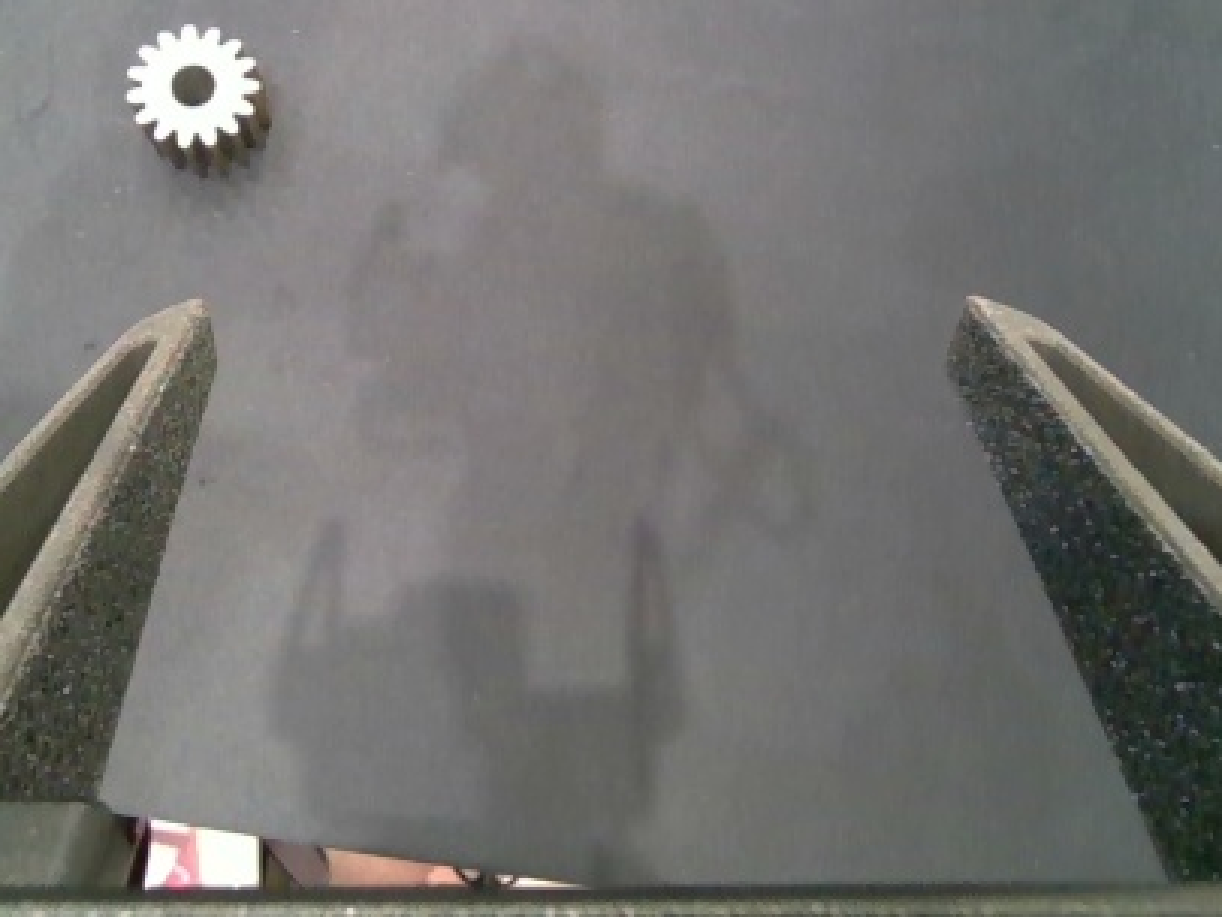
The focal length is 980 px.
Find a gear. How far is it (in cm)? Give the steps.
Position in the image: (194, 98)
Edge pixels: (166, 31), (231, 161)
Size in pixels = √((231 − 166)² + (161 − 31)²) = 145 px
Real size ≈ 4.5 cm
Distance from the camera = focal length × real size ÷ size in pixels = 980 × 4.5 ÷ 145 = 30.4 cm
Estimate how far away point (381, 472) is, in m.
0.327
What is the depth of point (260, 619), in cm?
31.6
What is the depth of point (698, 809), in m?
0.316
